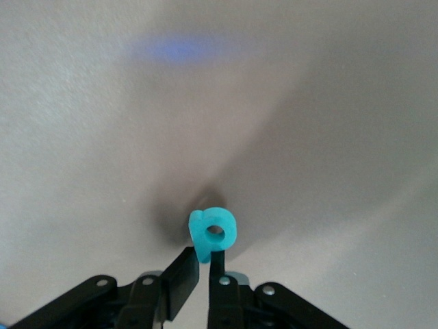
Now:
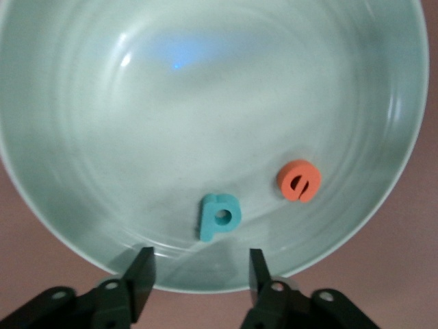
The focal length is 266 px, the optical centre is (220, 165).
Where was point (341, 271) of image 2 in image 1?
out of view
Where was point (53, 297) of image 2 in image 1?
on the gripper
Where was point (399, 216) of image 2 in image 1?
out of view
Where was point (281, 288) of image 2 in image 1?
on the gripper
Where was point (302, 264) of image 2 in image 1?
out of view
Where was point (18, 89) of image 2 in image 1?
out of view
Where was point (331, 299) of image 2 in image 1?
on the gripper
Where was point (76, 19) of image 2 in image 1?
out of view
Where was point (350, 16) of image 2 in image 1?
out of view
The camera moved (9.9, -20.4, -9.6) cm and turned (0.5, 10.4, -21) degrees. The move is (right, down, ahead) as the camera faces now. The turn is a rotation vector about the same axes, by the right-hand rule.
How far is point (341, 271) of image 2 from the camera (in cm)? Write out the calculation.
In image 1: out of view, so can't triangulate
Estimated depth: about 20.7 cm
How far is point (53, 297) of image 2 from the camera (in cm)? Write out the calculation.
In image 1: it moves with the camera, so can't triangulate
Estimated depth: about 10.3 cm
